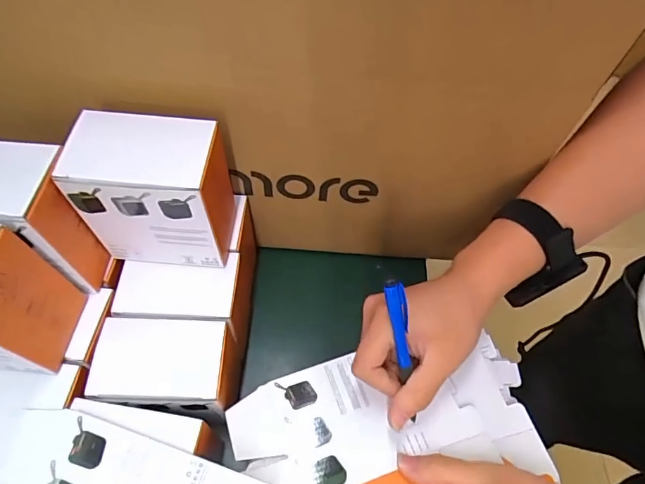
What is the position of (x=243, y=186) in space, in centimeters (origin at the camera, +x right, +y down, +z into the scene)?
(-7.5, -5.3, 42.1)

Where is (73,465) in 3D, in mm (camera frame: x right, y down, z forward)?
(-167, 150, 299)

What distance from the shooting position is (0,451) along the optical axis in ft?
0.997

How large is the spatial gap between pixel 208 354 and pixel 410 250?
26.0 centimetres

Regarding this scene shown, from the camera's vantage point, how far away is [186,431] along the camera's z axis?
319 millimetres

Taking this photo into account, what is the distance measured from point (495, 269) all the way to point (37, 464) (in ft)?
1.164

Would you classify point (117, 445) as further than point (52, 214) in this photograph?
No

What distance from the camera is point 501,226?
1.205ft

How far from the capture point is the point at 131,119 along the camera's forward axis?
324 millimetres

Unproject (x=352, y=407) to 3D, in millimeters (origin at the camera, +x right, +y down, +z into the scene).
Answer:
(24, 134, 360)

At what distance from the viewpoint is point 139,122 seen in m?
0.325

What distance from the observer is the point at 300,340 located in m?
0.598

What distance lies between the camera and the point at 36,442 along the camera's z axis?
1.007 feet

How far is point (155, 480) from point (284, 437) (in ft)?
0.320

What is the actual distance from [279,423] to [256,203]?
20.5cm

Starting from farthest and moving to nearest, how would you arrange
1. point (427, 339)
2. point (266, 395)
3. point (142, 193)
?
point (266, 395) → point (427, 339) → point (142, 193)

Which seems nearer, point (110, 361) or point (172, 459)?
point (172, 459)

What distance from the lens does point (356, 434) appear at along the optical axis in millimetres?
349

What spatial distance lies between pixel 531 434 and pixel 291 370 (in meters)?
0.323

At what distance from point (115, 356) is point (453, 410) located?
0.272 m

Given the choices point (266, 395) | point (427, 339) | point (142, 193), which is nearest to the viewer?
point (142, 193)

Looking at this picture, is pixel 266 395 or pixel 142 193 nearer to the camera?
pixel 142 193

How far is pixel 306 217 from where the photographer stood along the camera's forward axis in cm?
45.7
